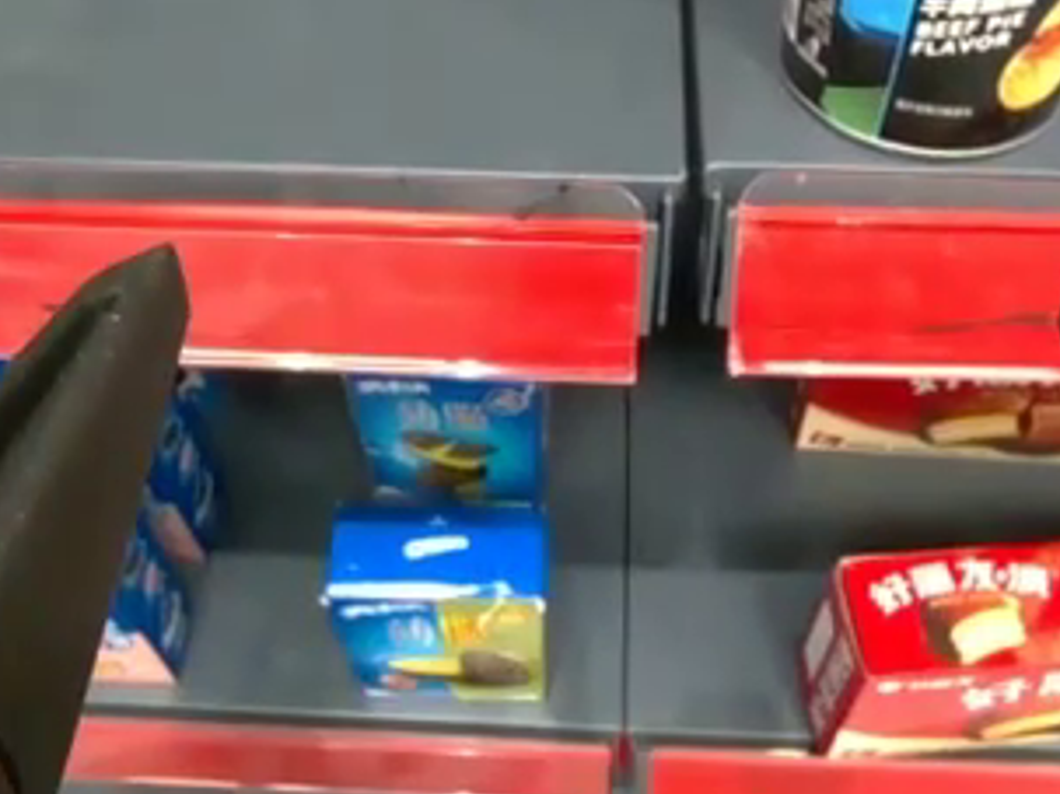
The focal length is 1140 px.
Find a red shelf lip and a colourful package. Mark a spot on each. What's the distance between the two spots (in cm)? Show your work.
Red shelf lip: pixel (886, 292), depth: about 27.0 cm
Colourful package: pixel (435, 592), depth: about 50.7 cm
Gap in the image plane: about 18.2 cm
Depth gap = 50.7 - 27.0 = 23.7 cm
Straight-line distance = sqrt(gap in the image plane^2 + depth gap^2) = sqrt(18.2^2 + 23.7^2) = 29.9 cm
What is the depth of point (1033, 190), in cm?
26.7
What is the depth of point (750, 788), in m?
0.59
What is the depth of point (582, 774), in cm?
60.0
